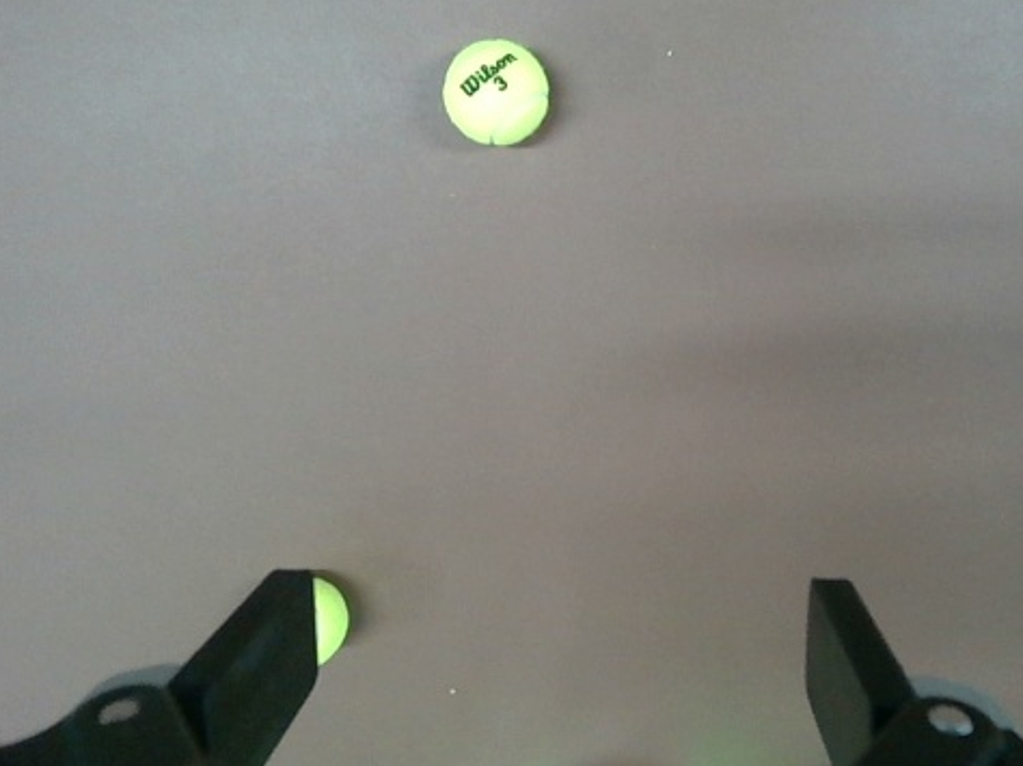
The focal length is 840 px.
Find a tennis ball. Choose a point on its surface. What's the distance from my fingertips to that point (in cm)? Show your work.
Where the fingertips would meet: at (562, 625), depth ≈ 16.4 cm
Tennis ball: at (495, 93), depth ≈ 52.8 cm
Forward = object depth - fingertip depth = 52.8 - 16.4 = 36.4 cm
Right of the fingertips ≈ -6.5 cm
Down from the fingertips ≈ -19.8 cm
Straight-line distance = √(forward² + right² + down²) = √(36.4² + (-6.5)² + (-19.8)²) = 41.9 cm
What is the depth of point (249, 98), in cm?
58.2
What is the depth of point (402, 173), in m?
0.60
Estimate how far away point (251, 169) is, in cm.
59.2
